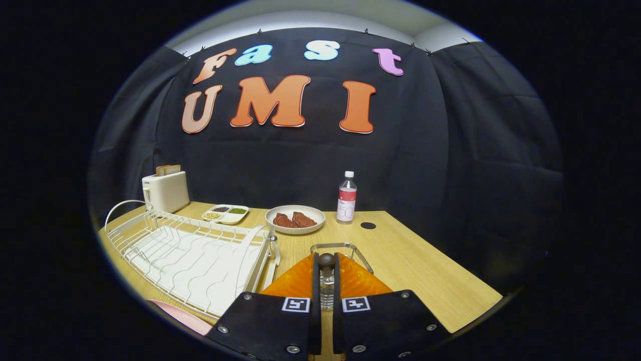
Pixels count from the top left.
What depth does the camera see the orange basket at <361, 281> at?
8.8 cm
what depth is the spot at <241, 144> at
61.5 cm
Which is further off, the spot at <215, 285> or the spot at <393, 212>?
the spot at <393, 212>
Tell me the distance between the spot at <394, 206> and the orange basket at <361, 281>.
69.6 cm
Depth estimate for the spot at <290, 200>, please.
67.7 cm
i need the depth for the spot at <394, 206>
71.6 cm
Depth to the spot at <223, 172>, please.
63.4 cm
